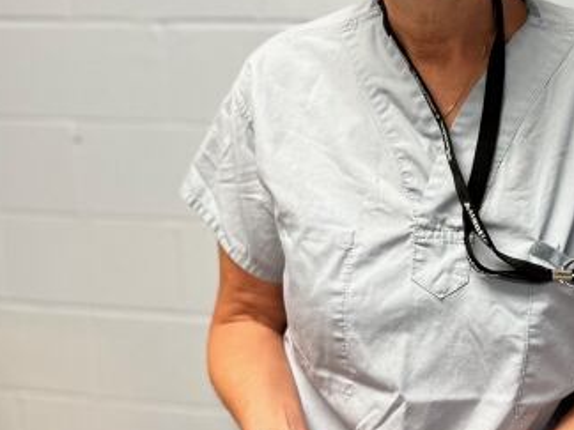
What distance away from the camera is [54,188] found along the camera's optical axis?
1.91 m

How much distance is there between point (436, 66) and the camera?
3.39ft

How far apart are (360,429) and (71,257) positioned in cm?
104

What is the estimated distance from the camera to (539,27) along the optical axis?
1.01 meters

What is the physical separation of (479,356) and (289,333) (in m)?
0.26

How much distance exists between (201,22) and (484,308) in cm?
95

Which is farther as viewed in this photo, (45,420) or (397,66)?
(45,420)

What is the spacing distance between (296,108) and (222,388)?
0.34 metres

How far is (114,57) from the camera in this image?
1785 millimetres

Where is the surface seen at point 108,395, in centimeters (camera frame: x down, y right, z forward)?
(36, -35, 198)

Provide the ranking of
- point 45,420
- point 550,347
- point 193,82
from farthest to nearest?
point 45,420 → point 193,82 → point 550,347

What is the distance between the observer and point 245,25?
1.67m

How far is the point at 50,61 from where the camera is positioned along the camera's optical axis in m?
1.84

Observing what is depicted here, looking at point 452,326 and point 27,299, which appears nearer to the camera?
point 452,326

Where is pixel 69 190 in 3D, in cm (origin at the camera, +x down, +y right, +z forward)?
(-5, -42, 189)

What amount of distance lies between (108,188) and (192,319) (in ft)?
0.99

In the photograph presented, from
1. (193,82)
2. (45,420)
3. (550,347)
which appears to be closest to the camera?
(550,347)

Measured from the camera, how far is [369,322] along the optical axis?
3.27 ft

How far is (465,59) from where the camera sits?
1023mm

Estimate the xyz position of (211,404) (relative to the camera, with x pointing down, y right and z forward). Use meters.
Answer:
(0.37, -0.14, 1.89)

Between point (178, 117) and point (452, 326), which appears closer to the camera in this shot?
point (452, 326)

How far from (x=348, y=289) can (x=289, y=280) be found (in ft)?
0.29

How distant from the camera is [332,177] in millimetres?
1034
